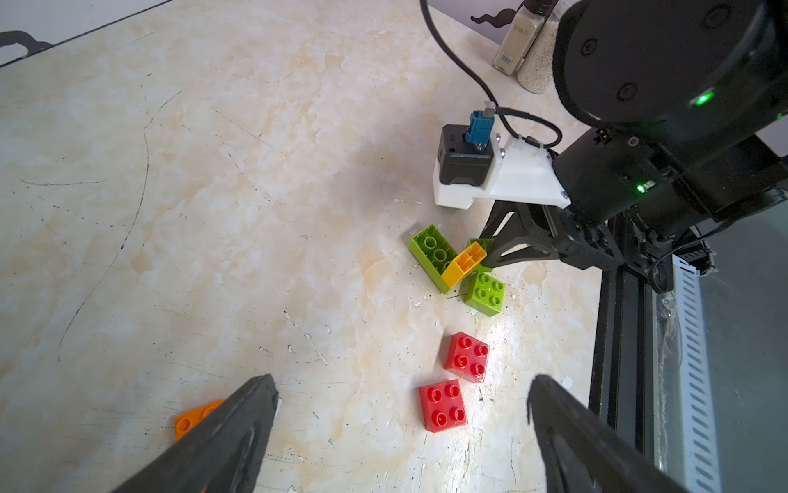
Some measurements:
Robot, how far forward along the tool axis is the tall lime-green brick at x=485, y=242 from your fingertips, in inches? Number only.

7.0

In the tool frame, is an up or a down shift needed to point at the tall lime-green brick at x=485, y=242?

down

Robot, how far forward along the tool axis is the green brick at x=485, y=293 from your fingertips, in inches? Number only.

6.3

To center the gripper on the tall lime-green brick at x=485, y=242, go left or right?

right

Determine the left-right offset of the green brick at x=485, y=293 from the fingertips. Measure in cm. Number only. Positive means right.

8.9

